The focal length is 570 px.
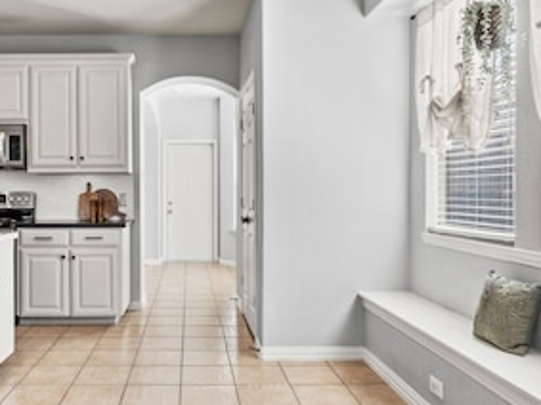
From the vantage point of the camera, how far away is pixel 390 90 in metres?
3.89

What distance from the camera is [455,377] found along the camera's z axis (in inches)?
105

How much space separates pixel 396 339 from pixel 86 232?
267 cm

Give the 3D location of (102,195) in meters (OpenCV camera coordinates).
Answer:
(-1.59, -0.06, 5.19)

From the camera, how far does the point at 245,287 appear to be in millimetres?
4912

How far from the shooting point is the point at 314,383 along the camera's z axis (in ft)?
11.2

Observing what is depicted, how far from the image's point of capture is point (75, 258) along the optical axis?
183 inches

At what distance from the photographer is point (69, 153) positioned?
4.88 meters

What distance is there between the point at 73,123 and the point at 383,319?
3075 millimetres

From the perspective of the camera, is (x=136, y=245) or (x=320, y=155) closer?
(x=320, y=155)

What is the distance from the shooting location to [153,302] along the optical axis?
18.9 feet

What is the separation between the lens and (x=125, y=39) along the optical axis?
17.3 feet

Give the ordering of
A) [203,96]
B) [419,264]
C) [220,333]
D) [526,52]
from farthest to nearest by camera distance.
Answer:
[203,96], [220,333], [419,264], [526,52]

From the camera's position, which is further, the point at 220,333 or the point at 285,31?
the point at 220,333

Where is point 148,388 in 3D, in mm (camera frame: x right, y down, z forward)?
(-712, 1067, 3207)

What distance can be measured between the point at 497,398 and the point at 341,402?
1002 mm

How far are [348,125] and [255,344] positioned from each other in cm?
169

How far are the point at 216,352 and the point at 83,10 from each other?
9.54 ft

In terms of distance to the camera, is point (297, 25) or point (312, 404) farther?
point (297, 25)

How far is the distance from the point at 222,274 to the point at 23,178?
3.44 meters

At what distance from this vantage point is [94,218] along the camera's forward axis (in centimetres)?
510

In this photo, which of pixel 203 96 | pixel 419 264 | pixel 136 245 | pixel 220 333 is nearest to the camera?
pixel 419 264

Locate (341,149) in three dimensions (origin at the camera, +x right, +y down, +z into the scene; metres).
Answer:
(0.44, -0.35, 3.86)
